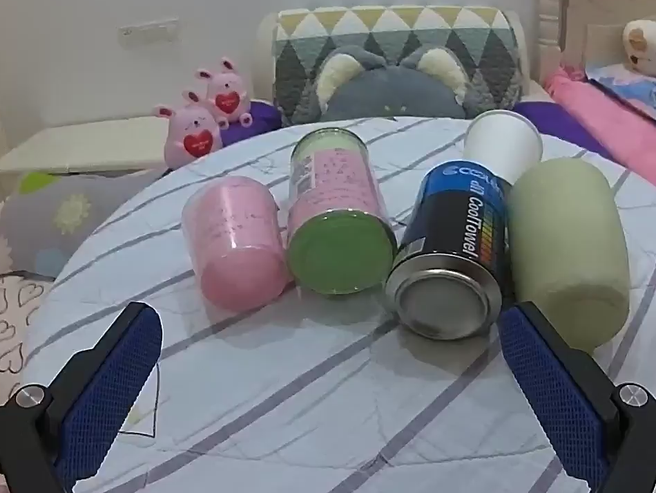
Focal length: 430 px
Q1. between the white paper cup located at <504, 143> and the pink cup located at <232, 230> which is further from camera
A1. The white paper cup.

Q2. how long the pink cup located at <232, 230> in real life
In millimeters, please.
A2. 86 mm.

Q3. How wide does the pink cup located at <232, 230> measure? In millimeters, please.
A3. 56 mm.

Q4. Which is nearer to the camera, would you say: the grey plush bear located at <358, 84> or the striped cloth located at <335, 471>?
A4. The striped cloth.

